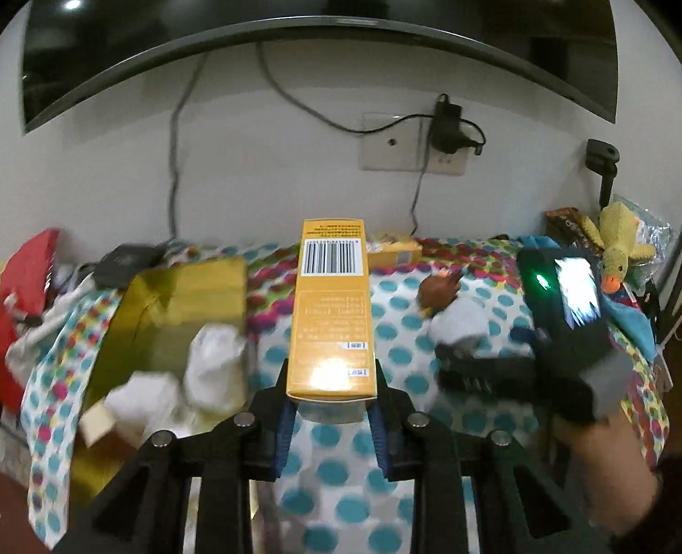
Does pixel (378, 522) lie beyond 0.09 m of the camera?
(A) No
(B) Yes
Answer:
(B)
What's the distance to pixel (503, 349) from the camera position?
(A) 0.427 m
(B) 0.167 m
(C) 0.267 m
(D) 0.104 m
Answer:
(C)
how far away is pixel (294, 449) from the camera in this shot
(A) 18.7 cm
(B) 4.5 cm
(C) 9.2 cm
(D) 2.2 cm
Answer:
(A)
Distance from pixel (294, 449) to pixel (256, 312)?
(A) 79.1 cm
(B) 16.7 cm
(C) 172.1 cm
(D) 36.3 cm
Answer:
(B)
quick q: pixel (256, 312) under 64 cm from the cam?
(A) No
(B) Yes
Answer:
(B)
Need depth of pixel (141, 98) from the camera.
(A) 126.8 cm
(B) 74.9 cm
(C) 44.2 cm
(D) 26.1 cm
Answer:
(D)
